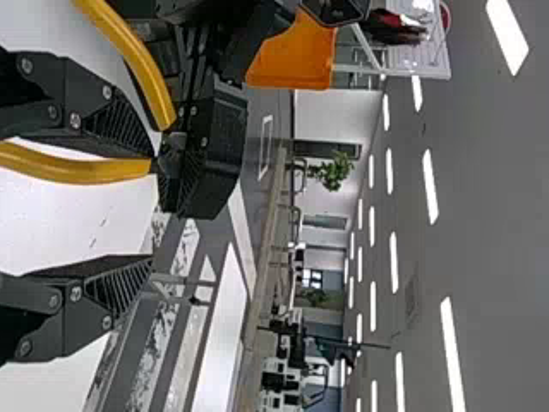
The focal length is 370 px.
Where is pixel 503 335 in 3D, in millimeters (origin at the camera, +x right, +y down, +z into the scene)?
(1946, 1102, 3153)

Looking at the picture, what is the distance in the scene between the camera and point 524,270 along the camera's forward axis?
2967mm

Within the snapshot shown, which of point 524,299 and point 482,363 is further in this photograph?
point 482,363

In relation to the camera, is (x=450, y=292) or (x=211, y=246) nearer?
(x=211, y=246)

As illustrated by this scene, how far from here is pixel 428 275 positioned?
537.5 cm

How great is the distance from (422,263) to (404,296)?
1.177 m

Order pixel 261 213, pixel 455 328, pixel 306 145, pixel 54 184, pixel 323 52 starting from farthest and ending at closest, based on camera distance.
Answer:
pixel 306 145
pixel 261 213
pixel 455 328
pixel 323 52
pixel 54 184

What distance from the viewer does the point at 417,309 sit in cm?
570.8

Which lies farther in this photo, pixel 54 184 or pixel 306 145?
pixel 306 145

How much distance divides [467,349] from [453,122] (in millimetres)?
2924

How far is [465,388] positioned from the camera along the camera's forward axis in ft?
12.335

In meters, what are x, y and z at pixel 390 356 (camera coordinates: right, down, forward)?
(2.200, 2.858, 7.078)

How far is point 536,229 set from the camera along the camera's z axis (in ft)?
9.432

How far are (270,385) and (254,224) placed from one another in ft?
14.813

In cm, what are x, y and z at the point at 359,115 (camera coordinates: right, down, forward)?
(199.6, -212.4, 876.7)

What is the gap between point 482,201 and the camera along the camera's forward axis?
389.3 cm

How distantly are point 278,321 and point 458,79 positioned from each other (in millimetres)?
5410

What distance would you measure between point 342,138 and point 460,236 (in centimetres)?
509.6

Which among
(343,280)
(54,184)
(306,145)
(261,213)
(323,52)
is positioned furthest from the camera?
(343,280)

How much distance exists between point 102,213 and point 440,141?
18.777ft

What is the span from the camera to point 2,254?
384 mm

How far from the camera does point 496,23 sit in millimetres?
3898

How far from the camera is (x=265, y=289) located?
288.25 inches
